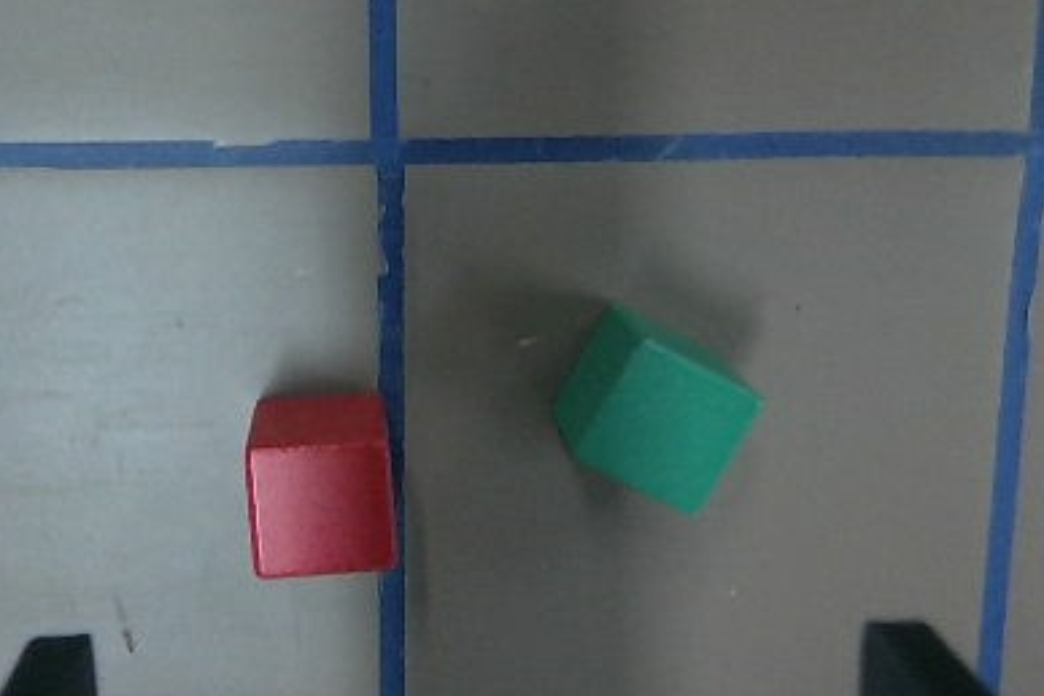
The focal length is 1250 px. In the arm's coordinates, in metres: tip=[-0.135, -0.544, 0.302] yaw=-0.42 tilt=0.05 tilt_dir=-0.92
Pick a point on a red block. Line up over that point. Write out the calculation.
Red block: at (319, 473)
Where the gripper would land: (378, 252)
Offset right in the picture ≈ -0.023 m
Offset up in the picture ≈ -0.067 m
Picture right, in the arm's axes = (cos(yaw), sin(yaw)) = (cos(-0.42), sin(-0.42)) = (0.913, -0.408)
Picture up, in the arm's axes = (-sin(yaw), cos(yaw)) = (0.408, 0.913)
Move = offset right * picture right + offset up * picture up = -0.023 * (0.913, -0.408) + (-0.067) * (0.408, 0.913) = (-0.048, -0.052) m
Goal = tip + move = (-0.135, -0.544) + (-0.048, -0.052) = (-0.183, -0.596) m
Length of the move = sqrt((-0.048)^2 + (-0.052)^2) = 0.071 m
Lined up before the move (within 0.02 m)? 0.071 >= 0.02, so no
